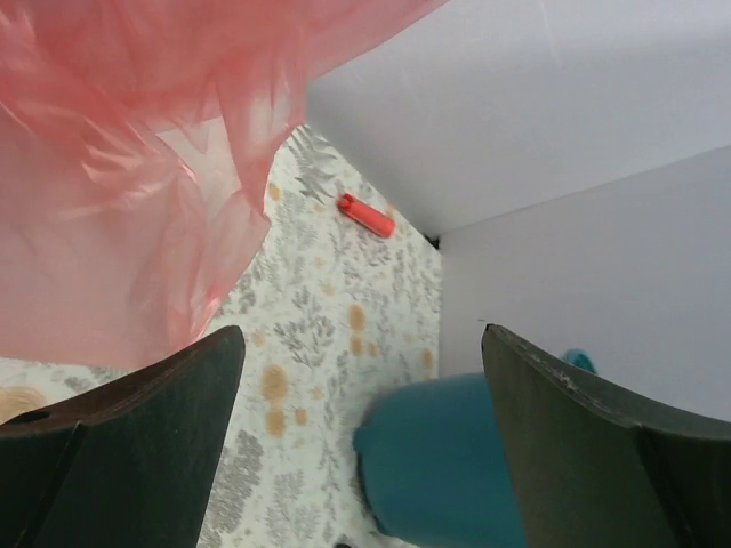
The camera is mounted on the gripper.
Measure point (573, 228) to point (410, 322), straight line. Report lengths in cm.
33.0cm
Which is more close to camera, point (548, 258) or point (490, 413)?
point (490, 413)
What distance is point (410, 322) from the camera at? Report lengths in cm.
76.3cm
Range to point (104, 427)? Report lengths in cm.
7.2cm
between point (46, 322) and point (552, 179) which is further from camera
point (552, 179)
